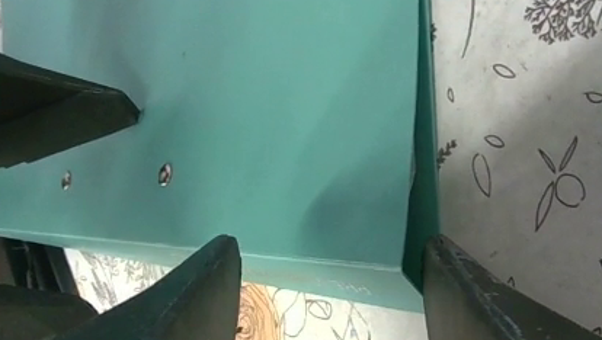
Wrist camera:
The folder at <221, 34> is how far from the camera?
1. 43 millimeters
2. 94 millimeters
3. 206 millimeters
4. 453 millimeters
3
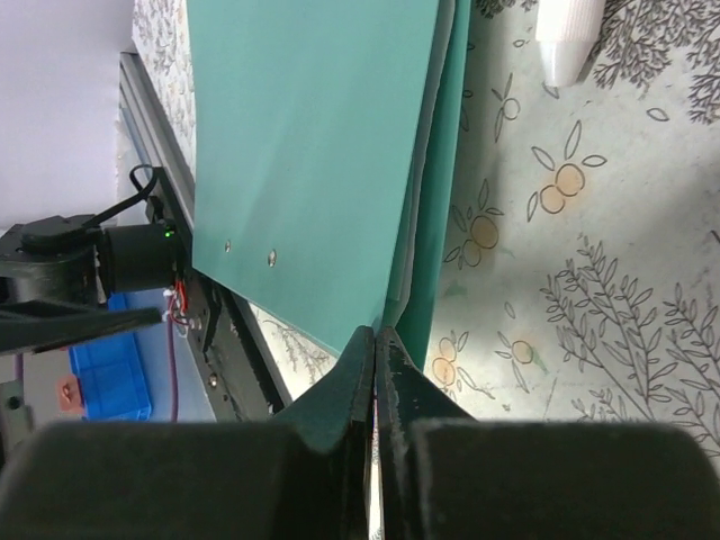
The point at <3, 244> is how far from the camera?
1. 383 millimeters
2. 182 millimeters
1
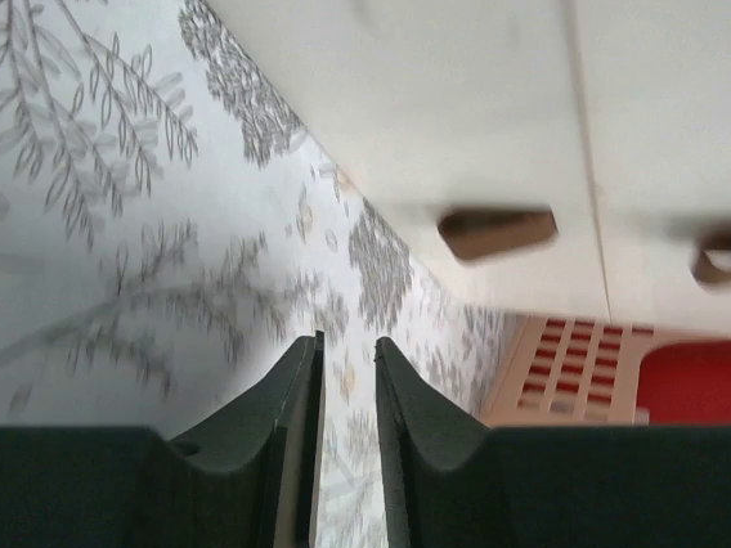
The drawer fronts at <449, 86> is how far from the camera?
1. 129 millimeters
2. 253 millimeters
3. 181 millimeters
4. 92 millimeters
1
